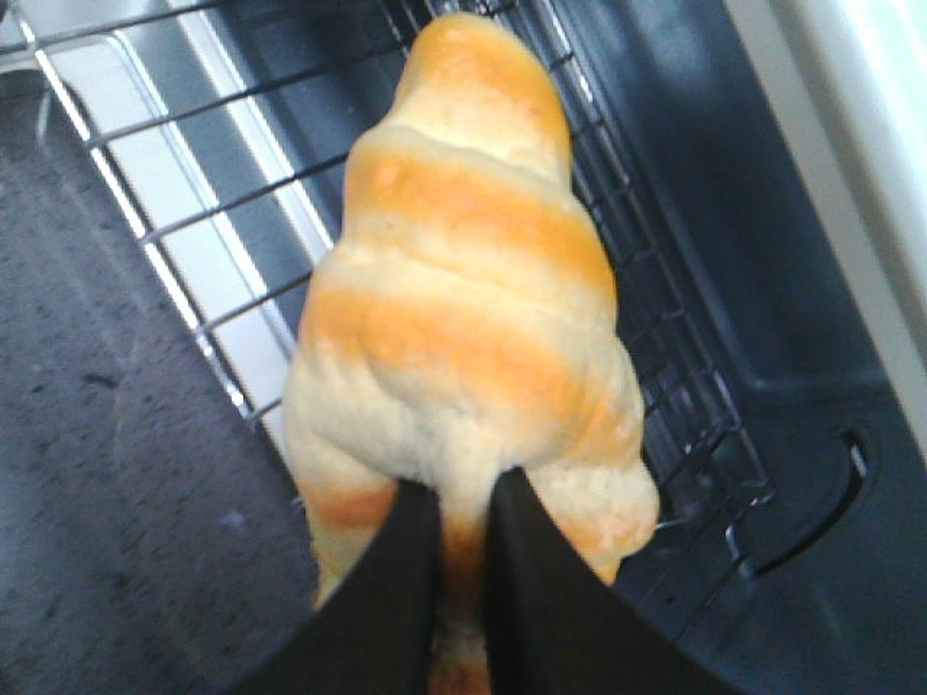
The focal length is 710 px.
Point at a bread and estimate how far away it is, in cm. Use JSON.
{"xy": [461, 358], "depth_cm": 10.8}
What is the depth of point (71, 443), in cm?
20.7
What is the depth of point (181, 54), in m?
0.208
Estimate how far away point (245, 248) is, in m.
0.209
